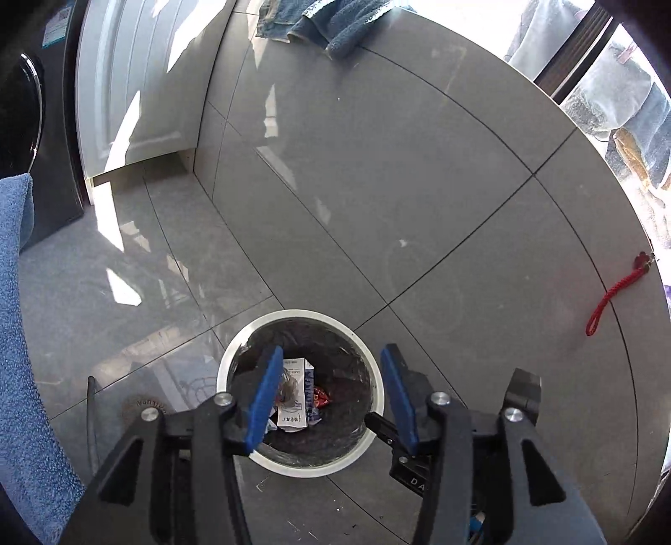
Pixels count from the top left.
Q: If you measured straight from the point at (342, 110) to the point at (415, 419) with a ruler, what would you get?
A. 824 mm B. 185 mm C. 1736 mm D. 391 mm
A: D.
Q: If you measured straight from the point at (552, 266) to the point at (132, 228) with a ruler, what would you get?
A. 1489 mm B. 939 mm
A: B.
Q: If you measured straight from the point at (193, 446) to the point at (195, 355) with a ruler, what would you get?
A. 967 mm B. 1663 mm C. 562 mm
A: C.
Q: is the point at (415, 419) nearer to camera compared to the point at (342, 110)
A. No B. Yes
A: B.
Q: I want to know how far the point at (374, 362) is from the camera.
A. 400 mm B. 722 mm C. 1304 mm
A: A.
